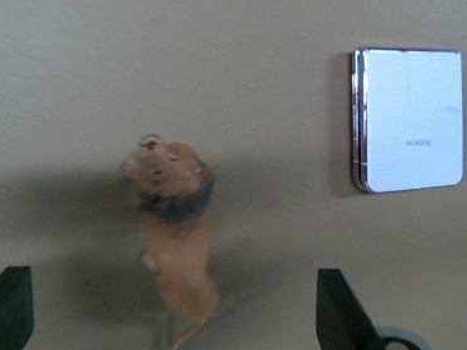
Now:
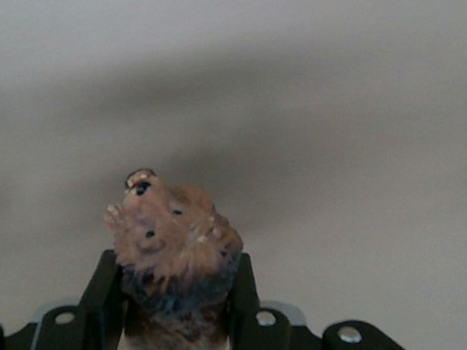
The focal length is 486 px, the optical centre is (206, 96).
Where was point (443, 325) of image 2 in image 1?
out of view
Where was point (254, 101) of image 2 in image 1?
out of view
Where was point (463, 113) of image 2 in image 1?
out of view
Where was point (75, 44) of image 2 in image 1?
out of view
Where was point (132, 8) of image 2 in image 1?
out of view
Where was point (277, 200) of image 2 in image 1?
out of view
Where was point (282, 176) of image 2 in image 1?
out of view
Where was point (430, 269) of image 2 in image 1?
out of view
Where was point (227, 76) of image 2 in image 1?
out of view
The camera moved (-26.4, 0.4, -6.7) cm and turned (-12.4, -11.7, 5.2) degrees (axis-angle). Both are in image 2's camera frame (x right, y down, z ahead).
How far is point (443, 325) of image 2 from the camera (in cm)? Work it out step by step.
Match in image 1: out of view, so can't triangulate
Depth by eye ≈ 36.3 cm
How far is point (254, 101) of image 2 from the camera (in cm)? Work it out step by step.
Match in image 1: out of view, so can't triangulate
Depth by eye ≈ 31.6 cm
